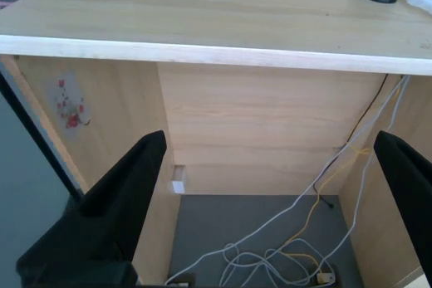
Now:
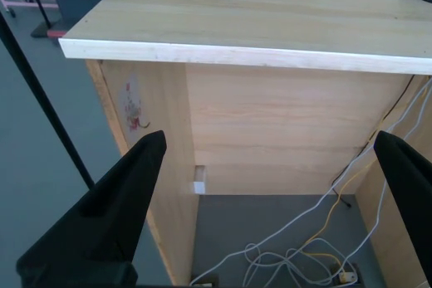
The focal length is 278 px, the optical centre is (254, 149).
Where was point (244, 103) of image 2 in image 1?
[218, 102]
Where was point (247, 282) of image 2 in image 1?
[223, 282]
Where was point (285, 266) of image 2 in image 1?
[263, 266]
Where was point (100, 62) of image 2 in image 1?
[16, 58]
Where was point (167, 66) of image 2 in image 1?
[127, 65]
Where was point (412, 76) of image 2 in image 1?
[386, 76]
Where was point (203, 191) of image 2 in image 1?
[183, 191]
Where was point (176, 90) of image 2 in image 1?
[141, 88]
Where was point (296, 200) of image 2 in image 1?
[277, 200]
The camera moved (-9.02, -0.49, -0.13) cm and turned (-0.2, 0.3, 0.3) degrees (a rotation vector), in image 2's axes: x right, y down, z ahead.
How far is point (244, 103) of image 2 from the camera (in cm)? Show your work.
Match in image 1: (218, 102)
Lens distortion: small
Without the rotation = (218, 102) rotated by (0.2, -0.3, -0.3) degrees = (216, 101)
Shift in x = 216 - 244 = -28 px
Pixels from centre = 216 - 254 = -38 px
Depth = (focal length * move right - pixels from centre * move ahead) / shift = (278 * (-9.02) - (-38) * (-0.13)) / (-28) = (-2507.56 - 4.94) / (-28) = -2512.5 / (-28) = 89.7 cm
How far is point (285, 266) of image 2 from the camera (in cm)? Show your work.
Match in image 1: (263, 266)
Lens distortion: small
Without the rotation = (263, 266) rotated by (0.2, -0.3, -0.3) degrees = (262, 265)
Shift in x = 262 - 285 = -23 px
Pixels from centre = 262 - 254 = 8 px
Depth = (focal length * move right - pixels from centre * move ahead) / shift = (278 * (-9.02) - 8 * (-0.13)) / (-23) = (-2507.56 - (-1.04)) / (-23) = -2506.52 / (-23) = 109.0 cm
